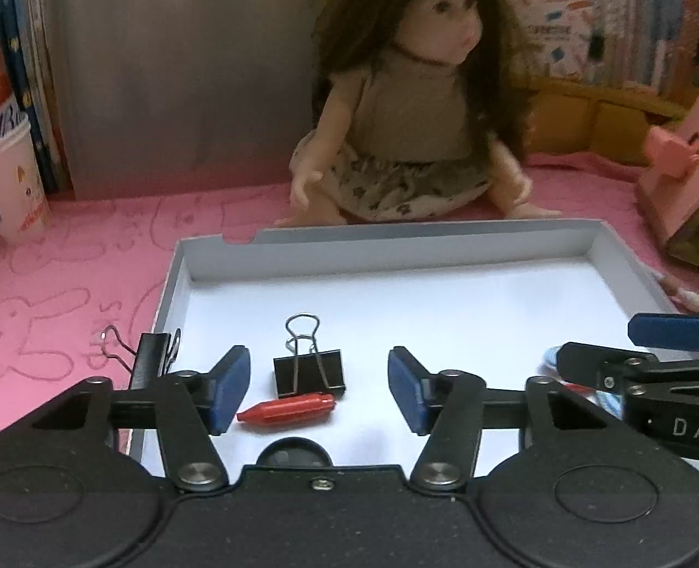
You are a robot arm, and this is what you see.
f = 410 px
Q1. For this image, determine the depth of point (429, 130). Measure in mm.
A1. 285 mm

Q2. Estimate how far the red cap at pixel (287, 408) lies from point (73, 144) in the physical scene. Measure in mm.
A2. 302 mm

Q3. If I'm looking through this camera, how far away is point (89, 37)? Measure in mm.
A3. 246 mm

Q4. quick check: point (179, 463) or the red cap at pixel (287, 408) closer to cam?
A4. point (179, 463)

Q5. How much distance separates the camera from the white tray at pixel (433, 241)? Measure in mm.
A5. 255 mm

Q6. What's the depth of point (442, 12) in this frame? Measure in mm.
A6. 216 mm

Q7. What's the distance to point (73, 144) from the camera position? Measure in mm.
A7. 290 mm

Q8. In terms of distance from the camera, does point (175, 425) exceed point (493, 440)?
A8. no

